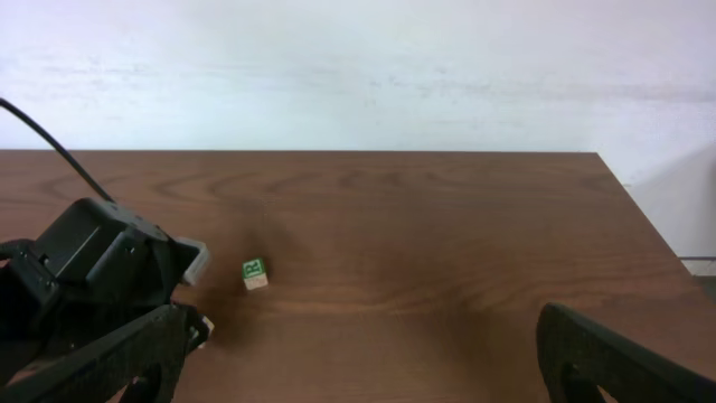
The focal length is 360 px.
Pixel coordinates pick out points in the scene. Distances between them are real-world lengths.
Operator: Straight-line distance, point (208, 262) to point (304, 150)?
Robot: Approximately 29.6 centimeters.
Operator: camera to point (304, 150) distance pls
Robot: Approximately 73.6 centimeters.
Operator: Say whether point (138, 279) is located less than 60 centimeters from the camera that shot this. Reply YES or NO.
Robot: YES.
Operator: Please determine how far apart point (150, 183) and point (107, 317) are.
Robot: Approximately 43.0 centimeters.
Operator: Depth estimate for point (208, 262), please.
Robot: Approximately 54.9 centimeters.
